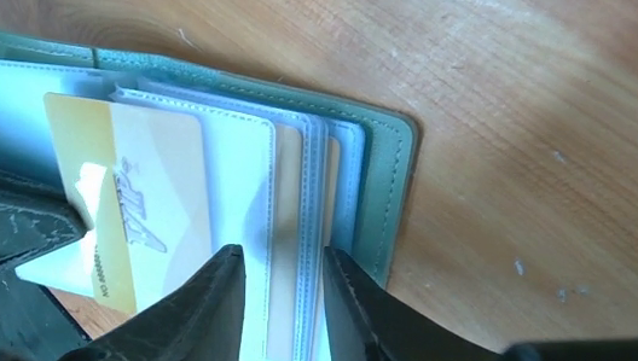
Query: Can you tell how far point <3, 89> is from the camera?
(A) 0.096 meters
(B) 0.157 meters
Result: (B) 0.157 meters
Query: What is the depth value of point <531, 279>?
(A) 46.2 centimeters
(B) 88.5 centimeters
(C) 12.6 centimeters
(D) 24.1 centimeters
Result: (C) 12.6 centimeters
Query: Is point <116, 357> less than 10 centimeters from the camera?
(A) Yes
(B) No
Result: (A) Yes
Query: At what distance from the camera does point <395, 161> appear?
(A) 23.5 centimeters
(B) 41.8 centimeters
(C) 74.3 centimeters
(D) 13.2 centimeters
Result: (D) 13.2 centimeters
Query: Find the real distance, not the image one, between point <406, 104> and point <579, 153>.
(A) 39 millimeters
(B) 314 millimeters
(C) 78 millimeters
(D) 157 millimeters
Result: (A) 39 millimeters
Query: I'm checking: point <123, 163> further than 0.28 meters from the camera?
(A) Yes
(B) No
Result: (B) No
